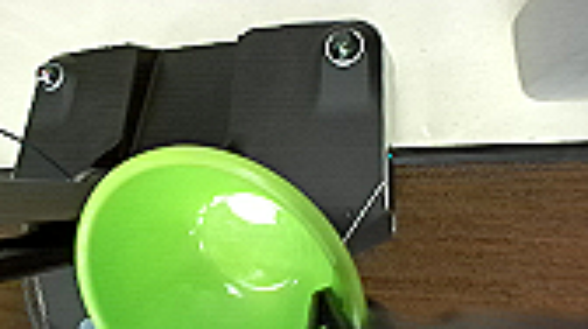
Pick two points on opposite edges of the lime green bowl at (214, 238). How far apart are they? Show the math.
Real size ~ 11.7 cm
Edges: (78, 238), (337, 238)
Apparent size = 337 - 78 = 259 px
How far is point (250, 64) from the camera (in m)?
0.495
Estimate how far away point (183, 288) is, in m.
0.160
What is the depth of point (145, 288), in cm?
15.3
